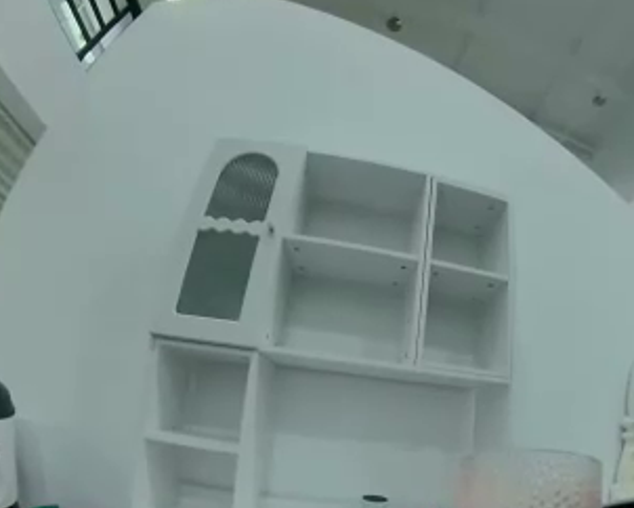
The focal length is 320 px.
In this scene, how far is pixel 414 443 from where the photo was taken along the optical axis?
33.06 inches

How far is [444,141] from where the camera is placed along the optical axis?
140.7 cm

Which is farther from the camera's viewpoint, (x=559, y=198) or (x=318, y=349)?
(x=559, y=198)

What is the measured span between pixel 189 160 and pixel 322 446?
124.1 centimetres

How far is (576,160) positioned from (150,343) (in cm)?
206.6

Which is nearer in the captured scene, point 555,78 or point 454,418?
point 454,418

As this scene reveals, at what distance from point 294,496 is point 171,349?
1.862ft

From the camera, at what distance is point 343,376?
958 millimetres

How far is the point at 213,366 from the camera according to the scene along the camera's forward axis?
98.5 centimetres

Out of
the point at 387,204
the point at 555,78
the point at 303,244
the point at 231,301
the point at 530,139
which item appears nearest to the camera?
the point at 231,301

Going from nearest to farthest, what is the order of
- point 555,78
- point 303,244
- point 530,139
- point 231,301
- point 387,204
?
point 231,301 < point 303,244 < point 387,204 < point 530,139 < point 555,78

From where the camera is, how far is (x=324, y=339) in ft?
3.338

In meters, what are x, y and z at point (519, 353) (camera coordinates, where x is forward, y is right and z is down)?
(0.948, 0.727, 0.330)

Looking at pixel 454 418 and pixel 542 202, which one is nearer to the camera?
pixel 454 418

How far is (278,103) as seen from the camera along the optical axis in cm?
152.9

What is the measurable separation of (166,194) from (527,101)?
16.501 ft

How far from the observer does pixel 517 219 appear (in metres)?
1.213

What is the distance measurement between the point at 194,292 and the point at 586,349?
55.89 inches

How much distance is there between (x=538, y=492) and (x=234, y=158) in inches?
43.22

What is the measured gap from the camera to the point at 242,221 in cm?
93.4

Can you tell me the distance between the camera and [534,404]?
2.812 ft

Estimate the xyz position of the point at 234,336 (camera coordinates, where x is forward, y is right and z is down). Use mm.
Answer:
(784, -209, 194)

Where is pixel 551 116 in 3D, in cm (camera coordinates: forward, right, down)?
(417.3, 336.8, -241.4)
